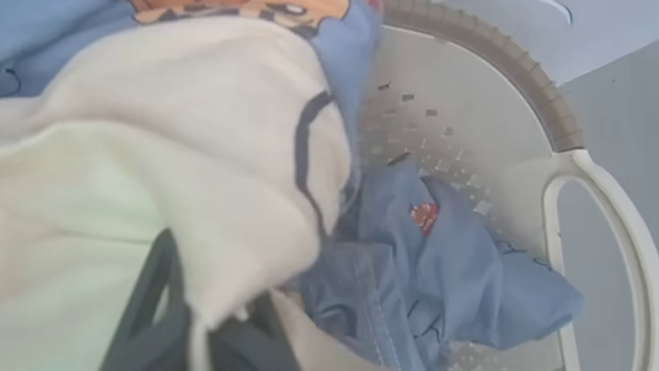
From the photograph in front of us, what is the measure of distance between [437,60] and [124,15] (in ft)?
0.51

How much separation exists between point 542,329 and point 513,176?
60 mm

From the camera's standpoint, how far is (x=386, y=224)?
0.24m

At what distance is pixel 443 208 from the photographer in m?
0.25

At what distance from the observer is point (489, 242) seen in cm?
25.0

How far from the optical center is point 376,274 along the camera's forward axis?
23.7 cm

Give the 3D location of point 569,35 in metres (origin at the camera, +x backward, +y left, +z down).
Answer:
(-0.309, -0.114, -0.073)

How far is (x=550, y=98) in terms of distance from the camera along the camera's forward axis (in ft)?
0.81

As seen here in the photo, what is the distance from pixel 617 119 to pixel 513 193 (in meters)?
0.23

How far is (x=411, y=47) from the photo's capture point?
0.25 meters

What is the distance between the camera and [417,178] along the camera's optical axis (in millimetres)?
254

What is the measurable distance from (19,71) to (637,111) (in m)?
0.44

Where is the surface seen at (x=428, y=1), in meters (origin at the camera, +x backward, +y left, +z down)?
(-0.246, -0.039, -0.073)

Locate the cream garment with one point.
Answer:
[70,199]

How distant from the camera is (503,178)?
26.6 centimetres
